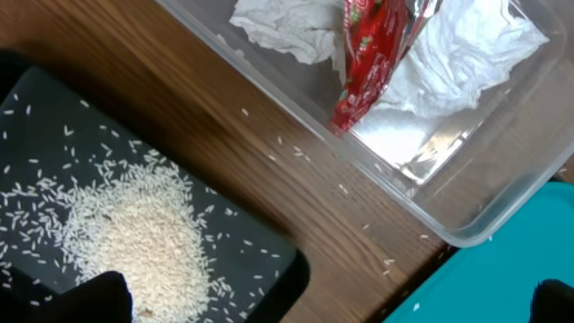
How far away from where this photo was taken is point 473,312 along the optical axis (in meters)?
0.36

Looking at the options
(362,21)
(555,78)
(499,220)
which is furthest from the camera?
(555,78)

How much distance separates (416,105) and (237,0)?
155mm

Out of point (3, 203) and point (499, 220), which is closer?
point (499, 220)

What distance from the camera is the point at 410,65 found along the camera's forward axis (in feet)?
0.93

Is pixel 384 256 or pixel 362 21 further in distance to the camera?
pixel 384 256

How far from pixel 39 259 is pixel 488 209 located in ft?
1.10

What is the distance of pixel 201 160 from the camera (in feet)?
1.11

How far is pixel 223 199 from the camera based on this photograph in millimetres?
340

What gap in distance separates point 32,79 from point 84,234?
0.402 ft

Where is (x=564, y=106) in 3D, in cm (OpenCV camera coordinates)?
(21.0, -4.1, 29.5)

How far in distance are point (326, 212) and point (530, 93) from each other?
19.0 cm

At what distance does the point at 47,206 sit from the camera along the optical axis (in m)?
0.34

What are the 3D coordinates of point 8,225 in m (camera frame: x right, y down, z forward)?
(-0.212, 0.049, 0.347)

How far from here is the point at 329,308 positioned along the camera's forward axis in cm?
36.2

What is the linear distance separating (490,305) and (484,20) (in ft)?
0.80

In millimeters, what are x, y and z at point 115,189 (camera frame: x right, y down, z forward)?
(-130, 21, 340)

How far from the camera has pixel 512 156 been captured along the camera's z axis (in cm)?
33.3

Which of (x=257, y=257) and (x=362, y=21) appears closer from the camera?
(x=362, y=21)

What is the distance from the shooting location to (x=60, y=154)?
1.100 feet

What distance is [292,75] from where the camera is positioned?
318 mm

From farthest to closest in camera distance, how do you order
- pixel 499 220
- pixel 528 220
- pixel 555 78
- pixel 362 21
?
pixel 528 220
pixel 555 78
pixel 362 21
pixel 499 220

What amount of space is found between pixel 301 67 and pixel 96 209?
0.19 metres
